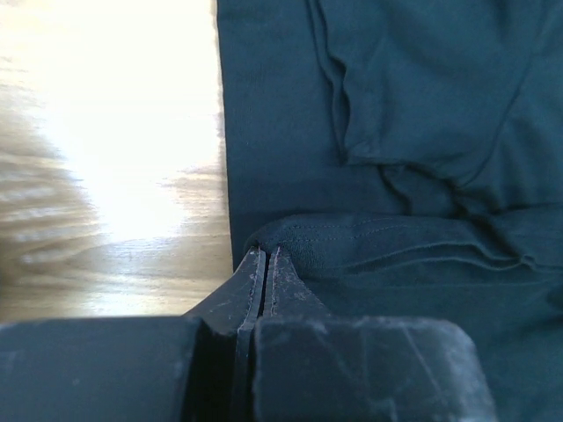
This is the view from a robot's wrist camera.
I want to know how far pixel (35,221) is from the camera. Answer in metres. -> around 0.170 metres
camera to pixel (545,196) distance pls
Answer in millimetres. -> around 224 millimetres
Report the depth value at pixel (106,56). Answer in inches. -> around 6.8 inches
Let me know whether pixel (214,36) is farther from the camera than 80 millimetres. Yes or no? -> yes
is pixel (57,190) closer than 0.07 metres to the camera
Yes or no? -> no
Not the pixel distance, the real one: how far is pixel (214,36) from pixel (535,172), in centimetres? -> around 21.5 centimetres
